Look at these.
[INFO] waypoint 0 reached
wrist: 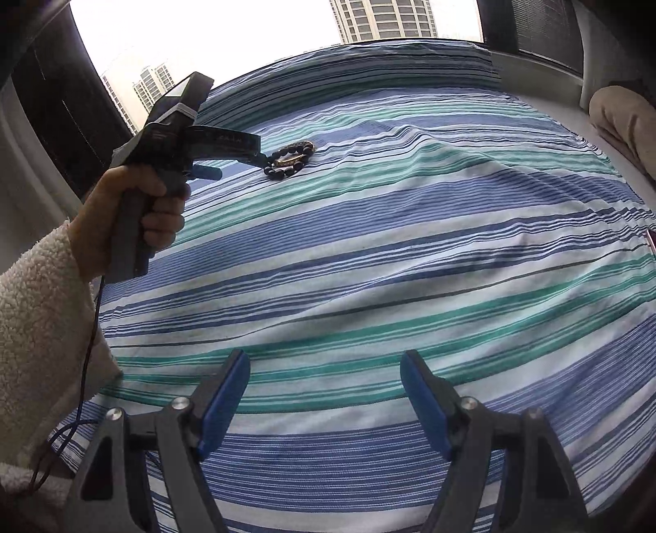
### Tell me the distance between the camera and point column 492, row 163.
20.8 centimetres.

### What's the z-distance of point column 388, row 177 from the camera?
24.6 centimetres.

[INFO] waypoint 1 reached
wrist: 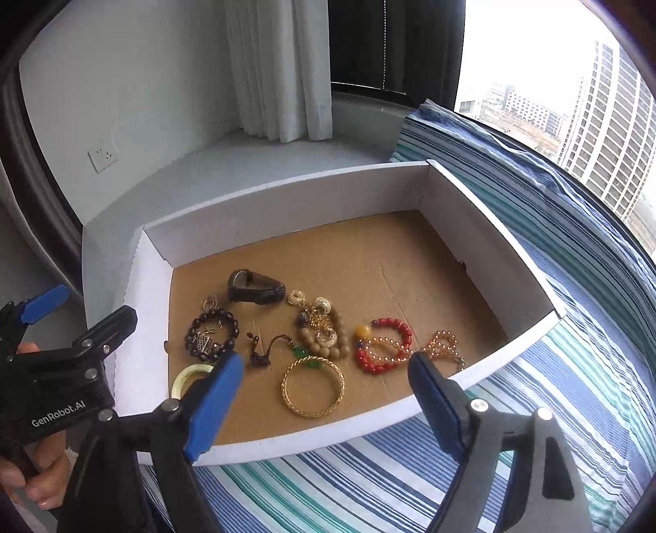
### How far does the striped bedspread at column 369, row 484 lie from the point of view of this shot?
19.3 centimetres.

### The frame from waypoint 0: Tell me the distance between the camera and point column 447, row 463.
9.9 centimetres.

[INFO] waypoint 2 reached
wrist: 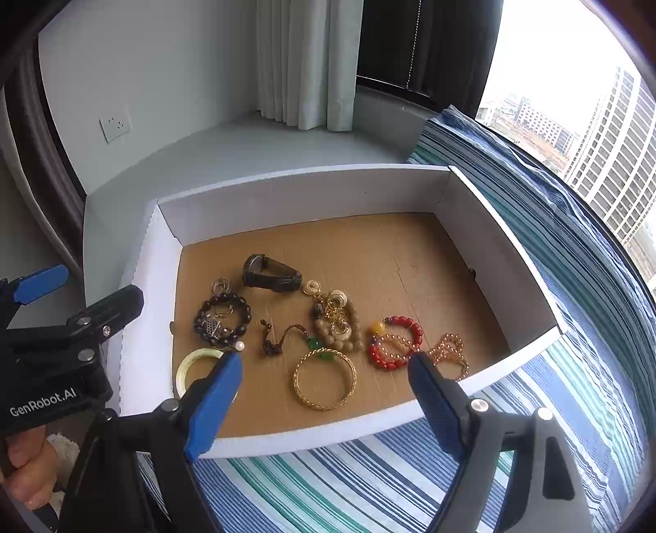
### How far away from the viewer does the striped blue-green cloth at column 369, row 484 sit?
19.9 centimetres.

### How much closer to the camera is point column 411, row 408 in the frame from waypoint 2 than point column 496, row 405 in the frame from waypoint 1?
6.7 centimetres.

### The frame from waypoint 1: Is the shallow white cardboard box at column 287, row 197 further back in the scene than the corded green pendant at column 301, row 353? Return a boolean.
True

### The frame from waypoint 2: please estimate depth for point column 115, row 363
15.8 centimetres.

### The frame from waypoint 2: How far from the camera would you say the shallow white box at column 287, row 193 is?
33.7 centimetres.

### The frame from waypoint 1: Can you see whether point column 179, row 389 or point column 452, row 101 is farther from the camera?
Point column 452, row 101.

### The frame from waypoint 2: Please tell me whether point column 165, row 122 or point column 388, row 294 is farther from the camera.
Point column 165, row 122.

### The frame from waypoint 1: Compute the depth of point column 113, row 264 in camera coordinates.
39.9 centimetres.

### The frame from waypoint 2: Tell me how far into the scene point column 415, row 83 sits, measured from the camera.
51.7 centimetres.

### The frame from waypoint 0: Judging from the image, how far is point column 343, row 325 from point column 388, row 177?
17.1 centimetres.

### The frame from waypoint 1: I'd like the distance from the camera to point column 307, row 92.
52.4 centimetres.

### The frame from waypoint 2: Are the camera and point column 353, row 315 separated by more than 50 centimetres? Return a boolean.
False

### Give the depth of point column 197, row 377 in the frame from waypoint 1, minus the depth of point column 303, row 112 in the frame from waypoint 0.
-20.5 centimetres.

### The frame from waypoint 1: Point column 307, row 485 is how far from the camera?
19.6 centimetres.

